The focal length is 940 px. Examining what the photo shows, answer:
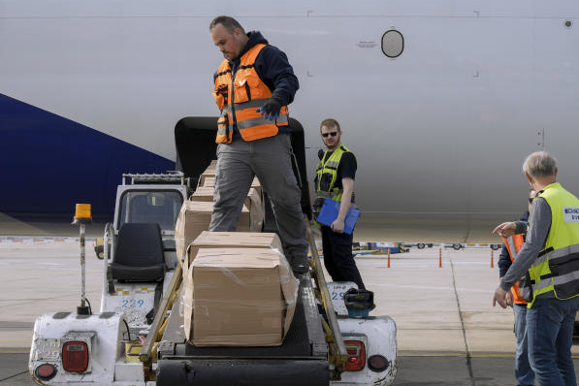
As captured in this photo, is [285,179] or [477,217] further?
[477,217]

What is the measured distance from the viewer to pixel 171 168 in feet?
30.1

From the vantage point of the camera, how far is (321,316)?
611 centimetres

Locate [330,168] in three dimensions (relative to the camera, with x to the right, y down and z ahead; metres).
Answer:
(0.37, -0.22, 8.53)

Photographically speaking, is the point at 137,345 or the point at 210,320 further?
the point at 137,345

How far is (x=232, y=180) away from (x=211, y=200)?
0.68m

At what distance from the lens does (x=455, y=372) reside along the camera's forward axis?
9.11 meters

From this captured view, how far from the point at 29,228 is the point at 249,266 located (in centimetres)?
536

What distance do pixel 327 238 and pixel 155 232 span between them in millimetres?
1563

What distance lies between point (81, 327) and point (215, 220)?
1.13 meters

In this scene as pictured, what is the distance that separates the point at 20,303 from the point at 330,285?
1268 cm

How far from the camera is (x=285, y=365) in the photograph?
5.20m

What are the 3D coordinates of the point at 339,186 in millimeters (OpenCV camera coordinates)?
(457, -57, 8542)

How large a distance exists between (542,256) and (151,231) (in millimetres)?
3538

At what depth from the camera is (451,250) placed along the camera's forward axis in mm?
72122

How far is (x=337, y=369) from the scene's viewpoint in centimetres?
548

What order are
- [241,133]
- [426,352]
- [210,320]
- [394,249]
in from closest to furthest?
[210,320], [241,133], [426,352], [394,249]

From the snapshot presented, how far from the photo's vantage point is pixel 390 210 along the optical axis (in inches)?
372

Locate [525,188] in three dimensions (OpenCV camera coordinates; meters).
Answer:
(2.27, -0.04, 9.08)

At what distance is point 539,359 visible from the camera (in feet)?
19.8

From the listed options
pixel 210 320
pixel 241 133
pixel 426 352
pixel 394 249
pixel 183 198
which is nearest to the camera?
pixel 210 320

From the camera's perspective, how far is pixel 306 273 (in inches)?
268
